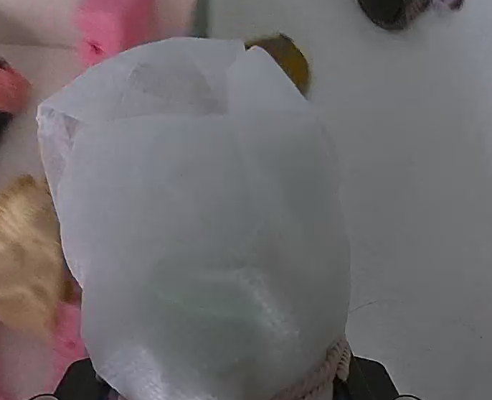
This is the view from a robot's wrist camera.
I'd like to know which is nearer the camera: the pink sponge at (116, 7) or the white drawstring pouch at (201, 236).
Pretty sure it's the white drawstring pouch.
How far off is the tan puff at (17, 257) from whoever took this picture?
The tan puff at (17, 257) sits about 19.8cm away.
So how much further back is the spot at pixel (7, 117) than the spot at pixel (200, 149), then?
That's about 16.0cm.
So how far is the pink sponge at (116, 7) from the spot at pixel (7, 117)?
I get 11.7cm.
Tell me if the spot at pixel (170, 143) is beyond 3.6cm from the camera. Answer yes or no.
Yes.
